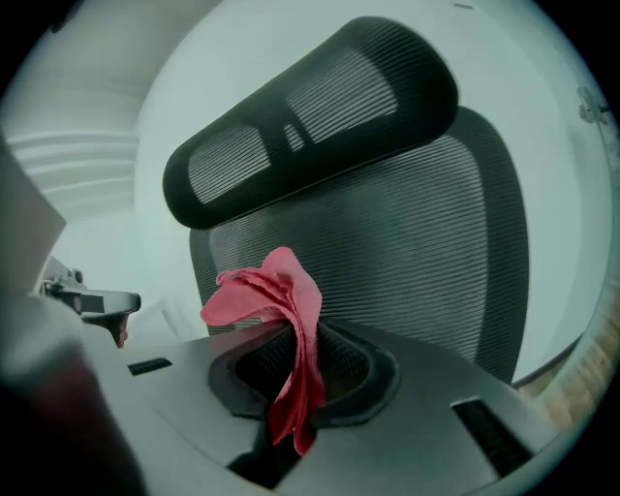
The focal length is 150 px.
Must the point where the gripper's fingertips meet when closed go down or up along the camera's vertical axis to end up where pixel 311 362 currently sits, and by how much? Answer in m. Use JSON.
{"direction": "down", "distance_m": 0.032}

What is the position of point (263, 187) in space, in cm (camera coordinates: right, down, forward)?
(-5.6, -6.9, 16.2)

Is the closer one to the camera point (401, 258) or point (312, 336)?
point (312, 336)

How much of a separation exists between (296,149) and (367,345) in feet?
0.545

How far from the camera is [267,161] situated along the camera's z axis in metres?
0.144

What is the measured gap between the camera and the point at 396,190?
4.99 inches

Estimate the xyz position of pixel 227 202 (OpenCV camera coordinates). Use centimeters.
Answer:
(-11.2, -5.8, 17.7)

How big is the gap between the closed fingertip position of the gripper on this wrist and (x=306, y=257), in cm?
7.2

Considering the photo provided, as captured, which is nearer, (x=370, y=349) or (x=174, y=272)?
(x=370, y=349)

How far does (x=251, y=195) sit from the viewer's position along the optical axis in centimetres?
17.0

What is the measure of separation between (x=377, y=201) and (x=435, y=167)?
0.073 metres

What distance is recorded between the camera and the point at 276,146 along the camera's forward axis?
13.5cm

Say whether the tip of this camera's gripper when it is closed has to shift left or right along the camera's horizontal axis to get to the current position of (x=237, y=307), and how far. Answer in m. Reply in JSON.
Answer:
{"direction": "left", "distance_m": 0.047}

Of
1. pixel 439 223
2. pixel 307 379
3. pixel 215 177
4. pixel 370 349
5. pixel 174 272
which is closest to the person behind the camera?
pixel 370 349

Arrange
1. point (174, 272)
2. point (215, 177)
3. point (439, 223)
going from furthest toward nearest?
point (174, 272)
point (215, 177)
point (439, 223)

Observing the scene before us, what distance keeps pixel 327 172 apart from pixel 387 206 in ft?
0.226

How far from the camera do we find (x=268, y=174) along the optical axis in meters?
0.152

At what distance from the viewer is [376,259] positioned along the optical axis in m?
0.136

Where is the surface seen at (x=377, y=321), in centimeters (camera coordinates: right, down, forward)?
(6.8, 7.7, 13.3)

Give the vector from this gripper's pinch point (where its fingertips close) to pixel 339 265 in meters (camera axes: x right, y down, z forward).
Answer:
(0.037, -0.032, 0.043)

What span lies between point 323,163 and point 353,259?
3.97 inches

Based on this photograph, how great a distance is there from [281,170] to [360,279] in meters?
0.142

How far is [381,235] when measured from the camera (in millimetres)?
134

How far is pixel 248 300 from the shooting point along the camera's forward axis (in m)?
0.098

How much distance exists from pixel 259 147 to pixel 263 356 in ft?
0.614

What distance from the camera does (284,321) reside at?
94mm

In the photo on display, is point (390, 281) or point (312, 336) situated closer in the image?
point (312, 336)
